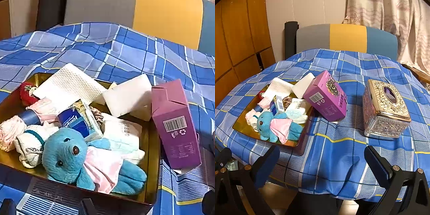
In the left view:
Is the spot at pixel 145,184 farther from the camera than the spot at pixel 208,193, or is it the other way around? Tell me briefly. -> Farther: the spot at pixel 145,184
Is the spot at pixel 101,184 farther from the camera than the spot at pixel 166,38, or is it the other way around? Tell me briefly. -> Farther: the spot at pixel 166,38
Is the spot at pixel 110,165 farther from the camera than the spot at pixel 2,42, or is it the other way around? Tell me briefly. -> Farther: the spot at pixel 2,42
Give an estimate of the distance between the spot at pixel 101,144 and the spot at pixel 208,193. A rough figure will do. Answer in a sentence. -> It's about 19 centimetres.
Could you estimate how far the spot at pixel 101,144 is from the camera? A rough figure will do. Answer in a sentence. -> I'd say 30 centimetres.
